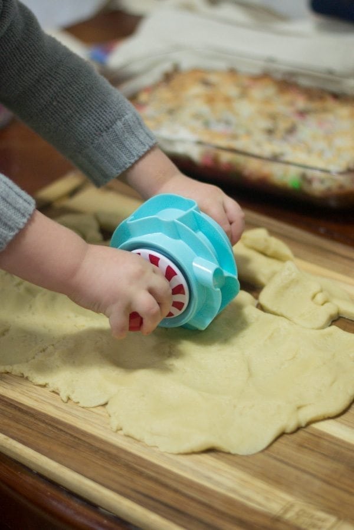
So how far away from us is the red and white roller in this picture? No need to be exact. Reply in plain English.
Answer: It's roughly 0.66 meters from the lens.
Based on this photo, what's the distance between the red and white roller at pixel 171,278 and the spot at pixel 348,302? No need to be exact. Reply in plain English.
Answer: Estimated: 0.16 meters.
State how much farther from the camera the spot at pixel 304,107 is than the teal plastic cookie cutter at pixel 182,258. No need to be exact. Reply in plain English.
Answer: Estimated 0.33 meters.
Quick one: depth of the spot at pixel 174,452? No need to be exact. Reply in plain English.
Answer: Close to 0.63 meters.
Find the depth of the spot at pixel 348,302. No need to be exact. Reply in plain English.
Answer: Roughly 0.74 meters.
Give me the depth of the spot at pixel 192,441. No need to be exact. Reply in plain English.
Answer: It's roughly 0.63 meters from the lens.
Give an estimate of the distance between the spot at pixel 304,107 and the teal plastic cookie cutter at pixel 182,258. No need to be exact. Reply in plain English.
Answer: Roughly 0.39 meters.
